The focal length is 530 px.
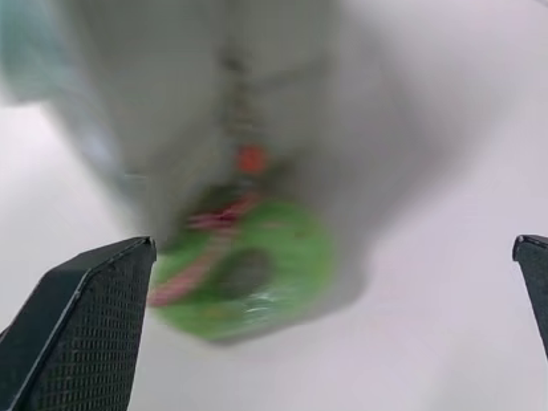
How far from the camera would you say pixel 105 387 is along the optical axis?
7.4 cm

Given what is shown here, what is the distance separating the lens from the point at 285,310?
0.202 meters

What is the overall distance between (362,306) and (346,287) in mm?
11

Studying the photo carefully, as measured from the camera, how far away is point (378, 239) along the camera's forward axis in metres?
0.223

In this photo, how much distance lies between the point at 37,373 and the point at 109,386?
0.019 meters

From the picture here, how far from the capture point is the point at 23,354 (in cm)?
6.2

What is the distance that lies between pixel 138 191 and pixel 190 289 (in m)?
0.045

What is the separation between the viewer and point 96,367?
0.072 metres

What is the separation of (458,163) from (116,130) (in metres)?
0.162

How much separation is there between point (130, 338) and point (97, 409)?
0.019 metres

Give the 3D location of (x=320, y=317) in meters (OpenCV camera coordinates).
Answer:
(0.018, 0.044, 0.204)

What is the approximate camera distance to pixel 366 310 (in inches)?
7.94

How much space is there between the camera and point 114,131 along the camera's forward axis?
156 millimetres

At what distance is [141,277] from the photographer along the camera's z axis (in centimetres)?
9.7

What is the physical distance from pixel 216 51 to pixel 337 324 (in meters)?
0.109

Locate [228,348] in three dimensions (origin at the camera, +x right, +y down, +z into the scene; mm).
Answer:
(-17, 54, 198)

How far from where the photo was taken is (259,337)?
201mm

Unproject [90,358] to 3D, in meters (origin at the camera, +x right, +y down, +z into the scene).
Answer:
(-0.025, 0.021, 0.070)
